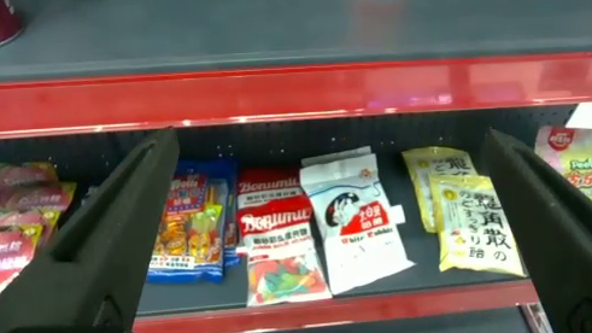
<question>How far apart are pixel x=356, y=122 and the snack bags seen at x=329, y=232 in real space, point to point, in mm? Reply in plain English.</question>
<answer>In the real scene, pixel x=356, y=122 and the snack bags seen at x=329, y=232 are separated by 222 mm, point to point.</answer>
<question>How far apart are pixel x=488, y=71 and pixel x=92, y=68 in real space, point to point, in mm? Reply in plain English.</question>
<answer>In the real scene, pixel x=488, y=71 and pixel x=92, y=68 are separated by 299 mm, point to point.</answer>
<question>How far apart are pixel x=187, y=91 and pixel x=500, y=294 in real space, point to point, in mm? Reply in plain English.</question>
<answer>In the real scene, pixel x=187, y=91 and pixel x=500, y=294 are separated by 595 mm, point to point.</answer>
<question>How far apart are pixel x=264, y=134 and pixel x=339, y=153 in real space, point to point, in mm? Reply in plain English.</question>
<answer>In the real scene, pixel x=264, y=134 and pixel x=339, y=153 are separated by 150 mm, point to point.</answer>
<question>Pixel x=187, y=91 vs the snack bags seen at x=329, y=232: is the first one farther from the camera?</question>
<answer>No.</answer>
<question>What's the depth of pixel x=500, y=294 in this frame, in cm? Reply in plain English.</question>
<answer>Seen from the camera, pixel x=500, y=294 lies at a depth of 63.1 cm.</answer>
